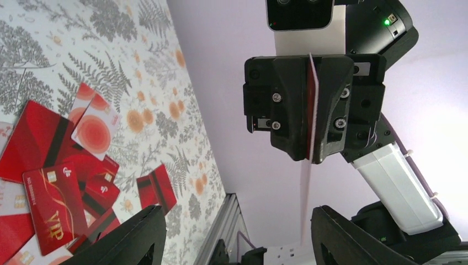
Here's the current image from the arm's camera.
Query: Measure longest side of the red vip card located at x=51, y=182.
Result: ~8.5cm
